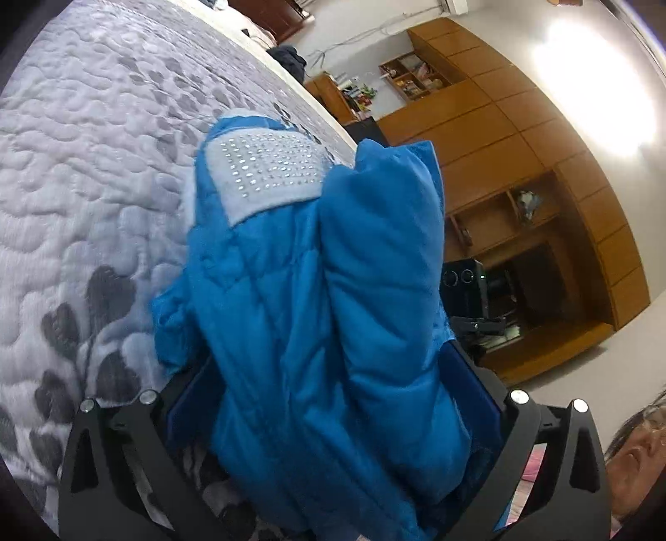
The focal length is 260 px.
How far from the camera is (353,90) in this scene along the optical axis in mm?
2642

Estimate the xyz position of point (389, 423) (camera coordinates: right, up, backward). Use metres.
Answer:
(0.019, -0.052, -0.077)

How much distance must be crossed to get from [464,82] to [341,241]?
2.605 meters

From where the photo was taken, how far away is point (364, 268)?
7.9 centimetres

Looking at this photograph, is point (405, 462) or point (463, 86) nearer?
point (405, 462)

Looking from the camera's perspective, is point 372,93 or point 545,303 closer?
point 545,303

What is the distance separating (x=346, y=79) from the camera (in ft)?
8.162

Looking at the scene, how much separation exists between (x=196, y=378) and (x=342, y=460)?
0.058 metres

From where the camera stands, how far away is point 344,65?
2349 mm

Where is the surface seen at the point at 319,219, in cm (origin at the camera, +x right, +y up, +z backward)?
(-0.5, 1.8, -8.4)

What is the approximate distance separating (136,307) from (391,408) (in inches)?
4.20

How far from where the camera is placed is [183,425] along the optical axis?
2.44 inches

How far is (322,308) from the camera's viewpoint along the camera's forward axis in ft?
0.267

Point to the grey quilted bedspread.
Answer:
(83,166)

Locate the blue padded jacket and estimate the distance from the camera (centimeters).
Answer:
(307, 291), 7.8 centimeters

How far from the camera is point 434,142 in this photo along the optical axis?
1.770 metres

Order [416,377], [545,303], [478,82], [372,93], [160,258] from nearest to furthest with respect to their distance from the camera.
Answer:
[416,377]
[160,258]
[478,82]
[545,303]
[372,93]

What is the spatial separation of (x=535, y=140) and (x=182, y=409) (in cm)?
235.9

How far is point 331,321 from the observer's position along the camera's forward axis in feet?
0.274
